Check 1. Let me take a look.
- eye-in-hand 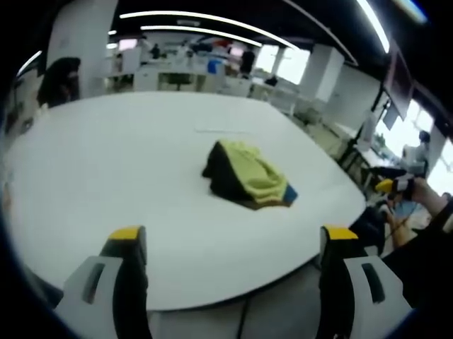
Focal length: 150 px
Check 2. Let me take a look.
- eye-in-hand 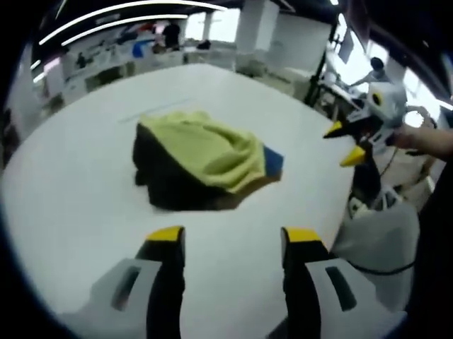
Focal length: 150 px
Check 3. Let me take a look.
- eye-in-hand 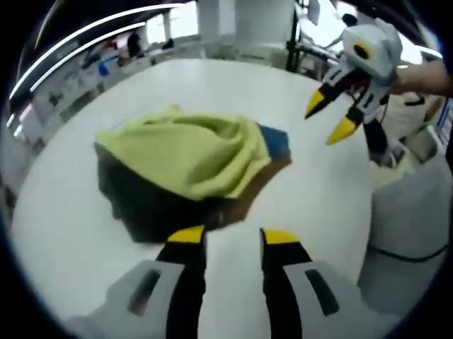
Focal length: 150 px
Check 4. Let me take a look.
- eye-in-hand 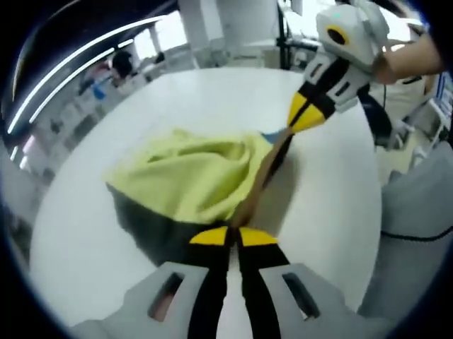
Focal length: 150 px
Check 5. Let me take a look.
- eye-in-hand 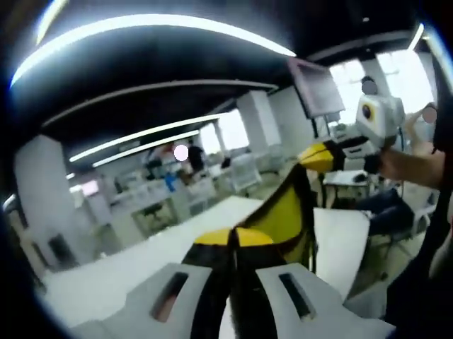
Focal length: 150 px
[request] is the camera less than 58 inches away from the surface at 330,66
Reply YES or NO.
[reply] NO
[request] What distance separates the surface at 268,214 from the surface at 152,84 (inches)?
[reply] 114.2
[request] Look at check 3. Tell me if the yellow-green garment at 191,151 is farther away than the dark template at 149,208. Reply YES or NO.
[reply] YES
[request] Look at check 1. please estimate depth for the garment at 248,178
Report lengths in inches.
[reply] 15.5
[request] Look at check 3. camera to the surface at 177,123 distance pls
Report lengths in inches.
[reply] 6.9
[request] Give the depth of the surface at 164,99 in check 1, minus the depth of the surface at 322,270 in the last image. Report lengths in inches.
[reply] 17.1
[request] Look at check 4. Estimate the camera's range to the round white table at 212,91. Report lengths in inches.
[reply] 18.2
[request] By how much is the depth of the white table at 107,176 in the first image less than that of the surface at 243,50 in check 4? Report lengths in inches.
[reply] 131.0
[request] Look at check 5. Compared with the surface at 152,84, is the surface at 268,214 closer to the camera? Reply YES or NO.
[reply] YES
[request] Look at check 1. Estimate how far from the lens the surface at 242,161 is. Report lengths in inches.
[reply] 16.0
